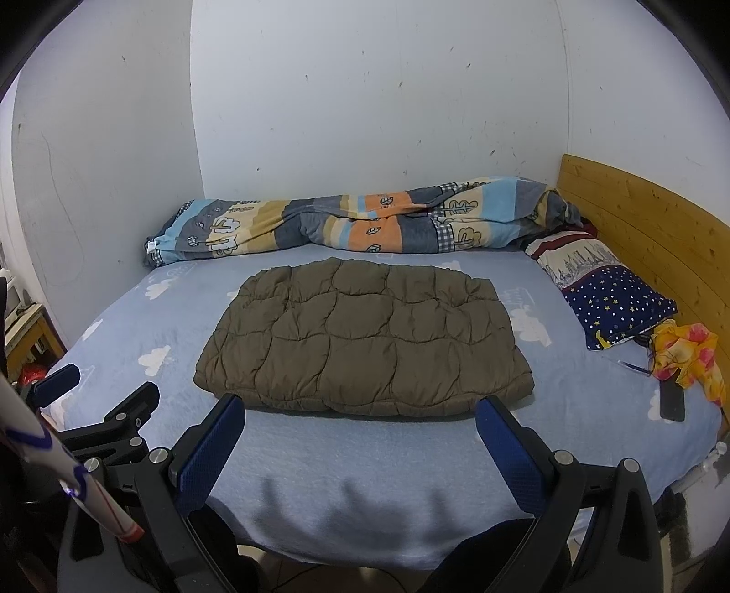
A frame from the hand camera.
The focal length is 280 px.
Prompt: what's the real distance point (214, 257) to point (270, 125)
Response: Roughly 74.1cm.

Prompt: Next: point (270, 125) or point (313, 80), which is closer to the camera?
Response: Point (313, 80).

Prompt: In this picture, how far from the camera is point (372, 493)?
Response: Roughly 31.2cm.

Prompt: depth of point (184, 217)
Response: Roughly 101.2cm.

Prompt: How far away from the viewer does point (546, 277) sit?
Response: Roughly 75.5cm.

